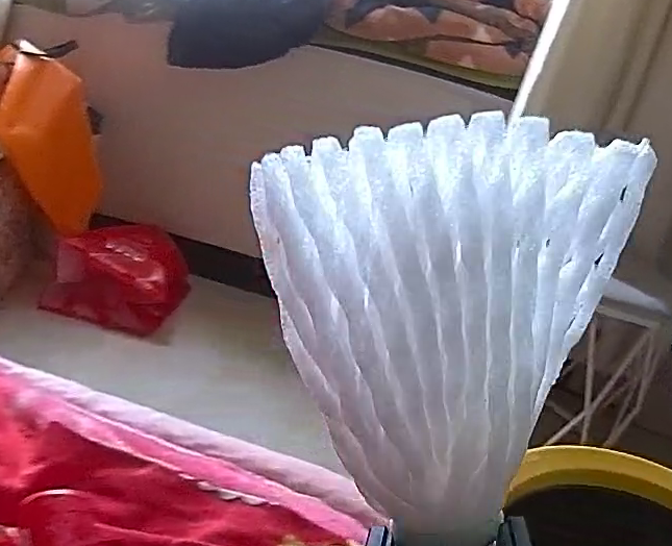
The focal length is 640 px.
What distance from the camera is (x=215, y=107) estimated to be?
4.975ft

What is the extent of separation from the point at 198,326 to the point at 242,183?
365mm

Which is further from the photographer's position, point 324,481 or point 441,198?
point 324,481

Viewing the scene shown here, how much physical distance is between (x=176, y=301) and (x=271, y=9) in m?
0.71

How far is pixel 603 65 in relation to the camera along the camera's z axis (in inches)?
44.97

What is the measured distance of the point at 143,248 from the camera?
1.51 metres

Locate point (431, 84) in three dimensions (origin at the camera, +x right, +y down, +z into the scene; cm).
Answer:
(19.8, -42.1, 137.4)

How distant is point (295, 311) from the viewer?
0.10 m

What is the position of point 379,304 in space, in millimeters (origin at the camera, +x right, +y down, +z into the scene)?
(6, 5, 93)

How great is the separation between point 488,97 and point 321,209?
1349 millimetres

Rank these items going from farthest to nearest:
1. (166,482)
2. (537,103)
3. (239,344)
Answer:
(239,344) > (537,103) > (166,482)

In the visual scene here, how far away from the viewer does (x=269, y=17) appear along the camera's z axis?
4.412 feet

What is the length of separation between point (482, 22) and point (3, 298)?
1.24 metres

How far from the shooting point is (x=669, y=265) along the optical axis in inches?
49.97

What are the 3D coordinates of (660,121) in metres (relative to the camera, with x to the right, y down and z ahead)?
(0.647, -0.340, 1.184)

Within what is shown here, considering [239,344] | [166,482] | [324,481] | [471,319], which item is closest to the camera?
[471,319]

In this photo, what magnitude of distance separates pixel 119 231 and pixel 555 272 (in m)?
1.55

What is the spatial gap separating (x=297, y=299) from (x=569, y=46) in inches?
45.26

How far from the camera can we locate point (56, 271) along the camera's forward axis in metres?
1.41

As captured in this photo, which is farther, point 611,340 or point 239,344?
point 239,344

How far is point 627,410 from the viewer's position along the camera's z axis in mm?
1149

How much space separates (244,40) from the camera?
138.6 centimetres

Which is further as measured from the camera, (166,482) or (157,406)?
(157,406)
